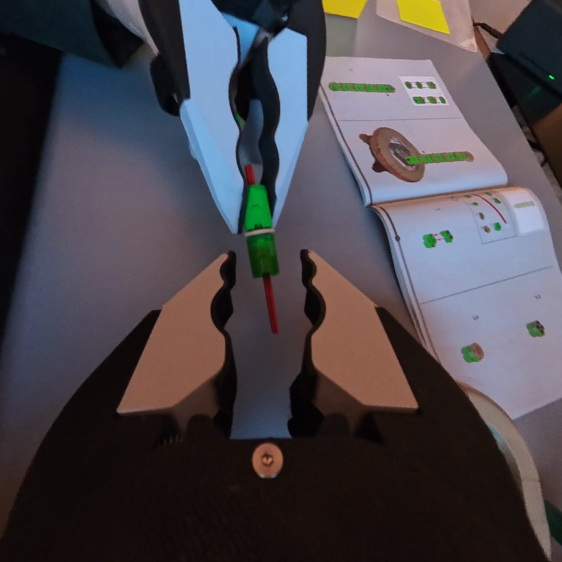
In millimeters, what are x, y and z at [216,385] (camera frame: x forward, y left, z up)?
(69, 17, -28)

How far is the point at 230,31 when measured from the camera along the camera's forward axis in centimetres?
11.8

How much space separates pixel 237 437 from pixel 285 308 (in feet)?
0.284

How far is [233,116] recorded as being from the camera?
0.410ft

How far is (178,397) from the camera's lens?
0.212 feet

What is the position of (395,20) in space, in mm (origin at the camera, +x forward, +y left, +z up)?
(353, -152, 350)

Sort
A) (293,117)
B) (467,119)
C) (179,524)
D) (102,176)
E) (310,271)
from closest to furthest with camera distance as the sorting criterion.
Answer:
(179,524) → (310,271) → (293,117) → (102,176) → (467,119)

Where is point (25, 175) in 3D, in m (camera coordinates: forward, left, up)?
(0.169, 0.172, 0.071)

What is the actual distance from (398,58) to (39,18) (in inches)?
14.21

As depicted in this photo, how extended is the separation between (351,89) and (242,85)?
18.3 centimetres

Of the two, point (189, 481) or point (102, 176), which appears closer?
point (189, 481)

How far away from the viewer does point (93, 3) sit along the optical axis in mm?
179

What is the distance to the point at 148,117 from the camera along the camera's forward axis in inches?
8.51

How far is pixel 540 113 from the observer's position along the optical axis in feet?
1.169

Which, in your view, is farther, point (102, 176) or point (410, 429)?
point (102, 176)

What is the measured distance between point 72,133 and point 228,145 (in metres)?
0.160

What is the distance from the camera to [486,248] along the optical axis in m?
0.242

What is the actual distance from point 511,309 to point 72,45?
422 millimetres

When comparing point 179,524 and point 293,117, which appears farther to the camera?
point 293,117

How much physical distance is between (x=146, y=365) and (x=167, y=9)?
13.8 centimetres

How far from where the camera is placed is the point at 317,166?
241 millimetres

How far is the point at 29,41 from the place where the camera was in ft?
0.636

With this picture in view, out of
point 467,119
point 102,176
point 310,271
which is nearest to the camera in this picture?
point 310,271
